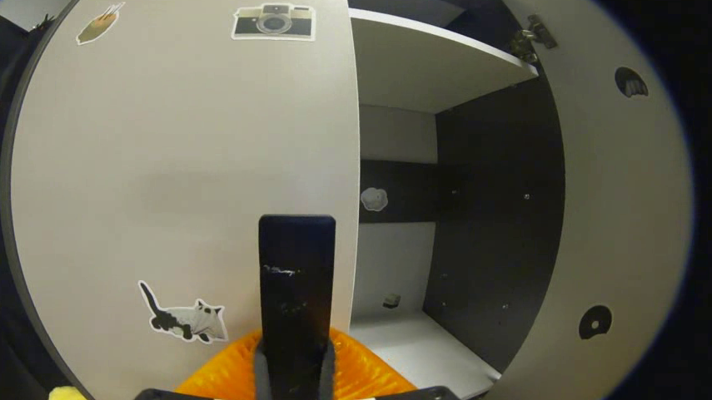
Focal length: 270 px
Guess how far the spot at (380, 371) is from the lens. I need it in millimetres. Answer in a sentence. The range from the camera to the spot at (380, 371) is 87 mm.
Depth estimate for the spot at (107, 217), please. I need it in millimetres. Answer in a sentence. The distance from the camera to the spot at (107, 217) is 103 mm.
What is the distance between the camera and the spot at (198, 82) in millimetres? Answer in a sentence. The estimated depth of the spot at (198, 82) from the camera is 115 mm.
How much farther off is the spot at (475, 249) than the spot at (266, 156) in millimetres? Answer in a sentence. The depth offset of the spot at (475, 249) relative to the spot at (266, 156) is 267 mm.
